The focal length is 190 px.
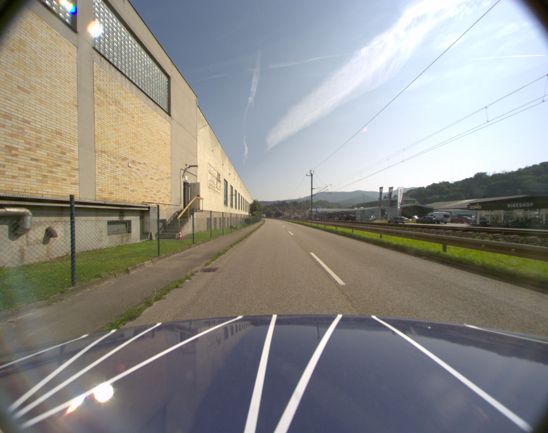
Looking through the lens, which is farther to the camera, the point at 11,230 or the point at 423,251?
the point at 423,251

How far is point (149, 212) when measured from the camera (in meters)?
9.51

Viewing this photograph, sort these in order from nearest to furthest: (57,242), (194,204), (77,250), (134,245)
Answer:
(57,242), (77,250), (134,245), (194,204)

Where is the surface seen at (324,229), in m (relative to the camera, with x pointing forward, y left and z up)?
(21.06, -5.36, -1.15)

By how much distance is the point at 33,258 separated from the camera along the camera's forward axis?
5364 mm

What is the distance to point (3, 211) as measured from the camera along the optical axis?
4.80 m

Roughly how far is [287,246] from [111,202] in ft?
27.0

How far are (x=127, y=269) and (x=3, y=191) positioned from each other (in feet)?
11.3

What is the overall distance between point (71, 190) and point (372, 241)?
42.7 ft

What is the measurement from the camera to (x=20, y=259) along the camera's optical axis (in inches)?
201

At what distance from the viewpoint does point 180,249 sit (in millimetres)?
8586

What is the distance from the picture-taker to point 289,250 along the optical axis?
9.42 m

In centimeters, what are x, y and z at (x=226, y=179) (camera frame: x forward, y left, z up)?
(2927, 746, 591)

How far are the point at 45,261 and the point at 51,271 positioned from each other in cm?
111

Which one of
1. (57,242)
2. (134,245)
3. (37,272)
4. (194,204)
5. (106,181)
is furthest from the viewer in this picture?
(194,204)

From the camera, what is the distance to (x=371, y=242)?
1063 cm

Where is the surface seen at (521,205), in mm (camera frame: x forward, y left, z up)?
(27453, -35194, 1896)

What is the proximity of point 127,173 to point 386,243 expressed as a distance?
1266cm

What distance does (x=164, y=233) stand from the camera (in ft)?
36.1

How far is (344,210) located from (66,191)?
7141cm

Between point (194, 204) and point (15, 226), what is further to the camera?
point (194, 204)

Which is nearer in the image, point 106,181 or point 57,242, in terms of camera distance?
point 57,242

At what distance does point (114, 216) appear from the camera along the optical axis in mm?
7941
